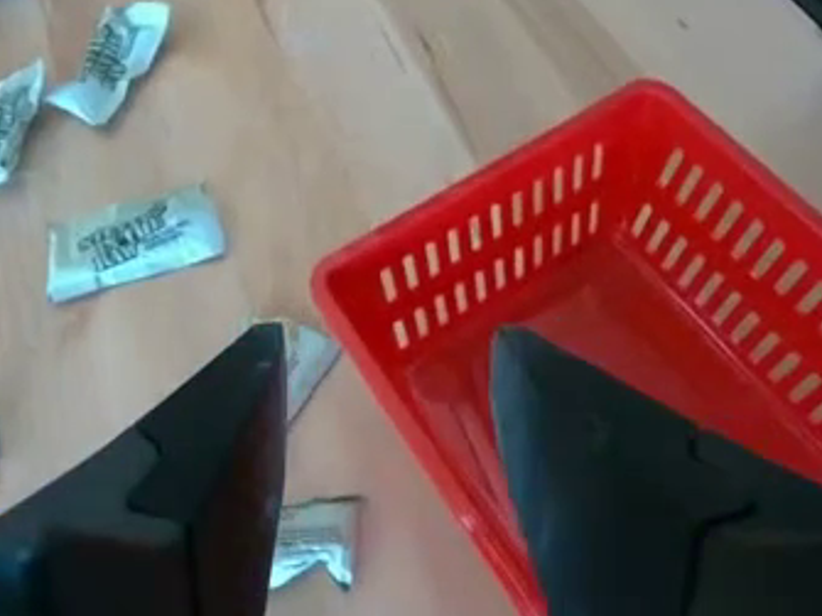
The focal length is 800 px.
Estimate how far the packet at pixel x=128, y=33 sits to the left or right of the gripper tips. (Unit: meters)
0.088 to the left
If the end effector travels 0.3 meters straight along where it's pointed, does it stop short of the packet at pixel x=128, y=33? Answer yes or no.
No
